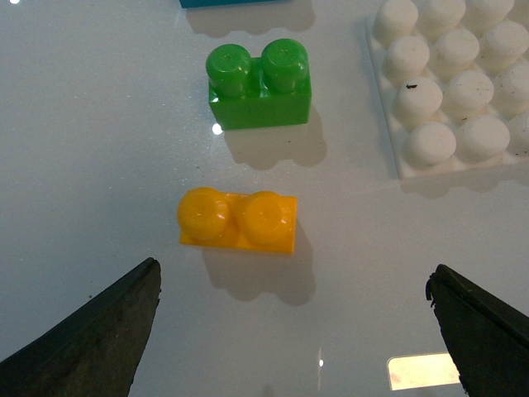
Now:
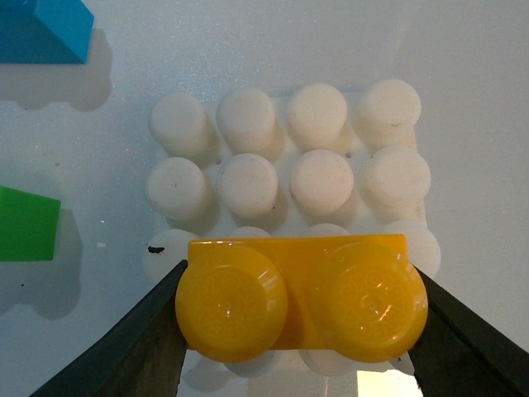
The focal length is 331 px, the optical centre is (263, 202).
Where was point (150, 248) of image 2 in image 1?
[407, 86]
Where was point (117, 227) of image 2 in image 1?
[345, 101]
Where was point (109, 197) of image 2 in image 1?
[334, 83]
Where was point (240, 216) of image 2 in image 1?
[458, 66]
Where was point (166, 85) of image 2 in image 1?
[356, 10]
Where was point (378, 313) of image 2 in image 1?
out of view
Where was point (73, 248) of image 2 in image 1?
[315, 118]
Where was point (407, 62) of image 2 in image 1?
out of view
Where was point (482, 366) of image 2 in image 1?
on the gripper
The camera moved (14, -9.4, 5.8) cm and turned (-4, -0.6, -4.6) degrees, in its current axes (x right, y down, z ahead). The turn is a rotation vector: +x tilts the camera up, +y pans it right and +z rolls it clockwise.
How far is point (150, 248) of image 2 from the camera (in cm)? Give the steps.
Match in image 1: (407, 86)
Lens distortion: small
Without the rotation = (407, 86) rotated by (4, 0.6, 4.6) degrees = (425, 71)
Shift in x = 425 − 150 = 275 px
Pixels from centre = 425 − 263 = 162 px
Depth = (focal length × move right − pixels from centre × move ahead) ÷ shift = (331 × 14 − 162 × 5.8) ÷ 275 = (4634 − 939.6) ÷ 275 = 3694.4 ÷ 275 = 13.4 cm
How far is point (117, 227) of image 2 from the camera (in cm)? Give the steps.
Match in image 1: (345, 101)
Lens distortion: small
Without the rotation = (345, 101) rotated by (4, 0.6, 4.6) degrees = (360, 82)
Shift in x = 360 − 117 = 243 px
Pixels from centre = 360 − 263 = 97 px
Depth = (focal length × move right − pixels from centre × move ahead) ÷ shift = (331 × 14 − 97 × 5.8) ÷ 243 = (4634 − 562.6) ÷ 243 = 4071.4 ÷ 243 = 16.8 cm
